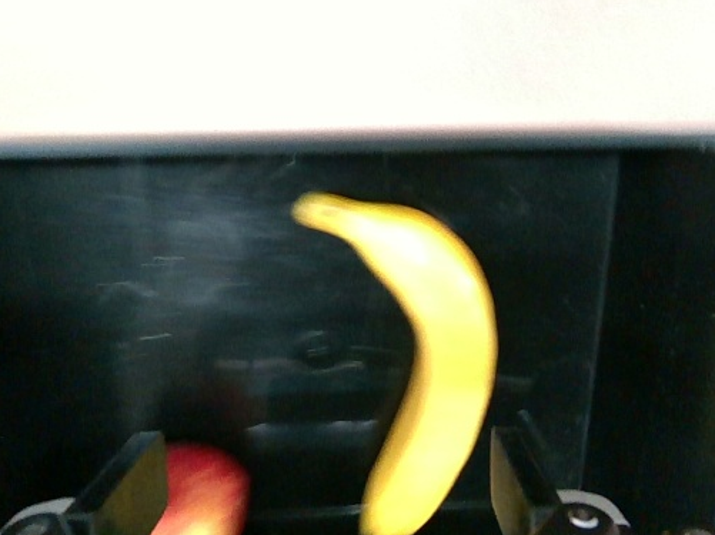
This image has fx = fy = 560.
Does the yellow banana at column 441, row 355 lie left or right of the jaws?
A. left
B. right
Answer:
B
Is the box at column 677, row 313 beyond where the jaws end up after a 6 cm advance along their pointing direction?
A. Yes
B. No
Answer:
A
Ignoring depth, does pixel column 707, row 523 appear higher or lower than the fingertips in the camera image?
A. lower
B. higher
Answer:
A
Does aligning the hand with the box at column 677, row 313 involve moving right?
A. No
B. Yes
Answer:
B
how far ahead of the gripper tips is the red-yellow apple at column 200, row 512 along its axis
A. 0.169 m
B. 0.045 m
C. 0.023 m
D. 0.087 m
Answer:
D
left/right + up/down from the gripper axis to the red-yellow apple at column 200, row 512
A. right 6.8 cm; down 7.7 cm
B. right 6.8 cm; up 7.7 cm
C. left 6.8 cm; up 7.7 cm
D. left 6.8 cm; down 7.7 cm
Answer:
D
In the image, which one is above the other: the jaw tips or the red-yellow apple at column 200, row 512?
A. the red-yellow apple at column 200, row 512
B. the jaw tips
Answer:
B
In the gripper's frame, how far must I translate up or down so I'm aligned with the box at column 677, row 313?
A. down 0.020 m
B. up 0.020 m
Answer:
B
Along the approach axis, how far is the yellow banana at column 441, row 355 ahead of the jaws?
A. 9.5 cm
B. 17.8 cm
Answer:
A
